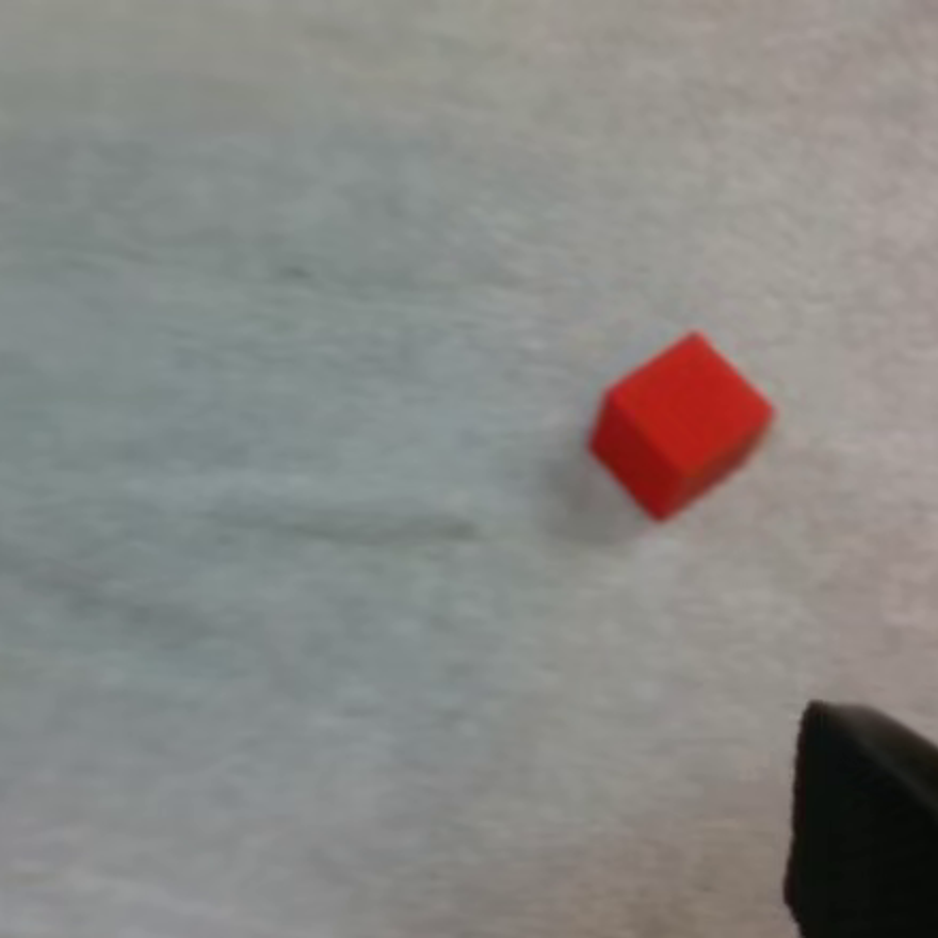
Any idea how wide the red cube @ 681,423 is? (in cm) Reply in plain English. The width across the red cube @ 681,423 works out to 5.2 centimeters.
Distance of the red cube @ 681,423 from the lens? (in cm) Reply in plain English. The range from the camera to the red cube @ 681,423 is 42.4 centimeters.
